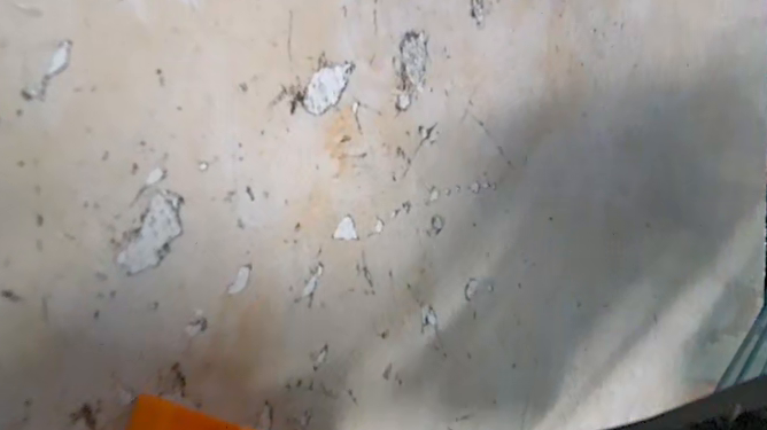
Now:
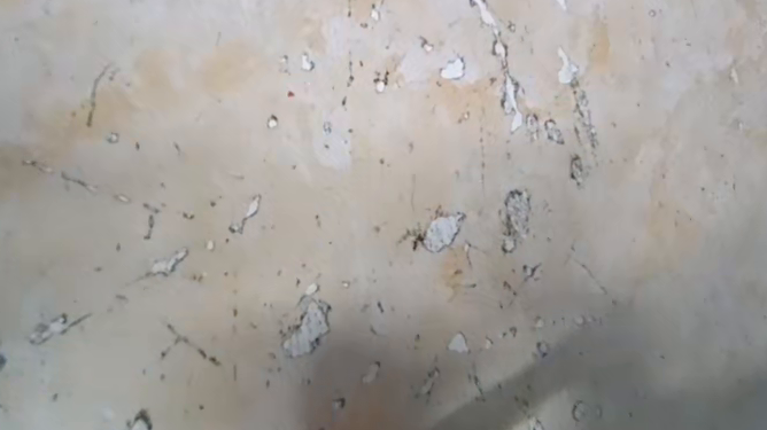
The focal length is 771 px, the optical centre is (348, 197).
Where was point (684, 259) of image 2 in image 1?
[575, 109]
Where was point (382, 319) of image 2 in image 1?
[254, 208]
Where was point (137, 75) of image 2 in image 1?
out of view
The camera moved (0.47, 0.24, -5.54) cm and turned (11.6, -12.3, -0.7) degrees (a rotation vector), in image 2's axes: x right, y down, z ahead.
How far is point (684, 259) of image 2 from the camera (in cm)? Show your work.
Match in image 1: (575, 109)
Lens distortion: small
Corrected for the turn = (575, 109) rotated by (-11.6, 12.3, 0.7) degrees = (770, 270)
Parallax in x = 770 - 684 = 86 px
Pixels from centre = 770 - 348 = 422 px
Depth = (focal length * move right - pixels from centre * move ahead) / parallax = (771 * 0.47 - 422 * (-5.54)) / 86 = (362.37 - (-2337.88)) / 86 = 2700.25 / 86 = 31.4 cm
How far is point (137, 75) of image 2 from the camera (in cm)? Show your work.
Match in image 1: out of view, so can't triangulate
Depth ~ 16.6 cm
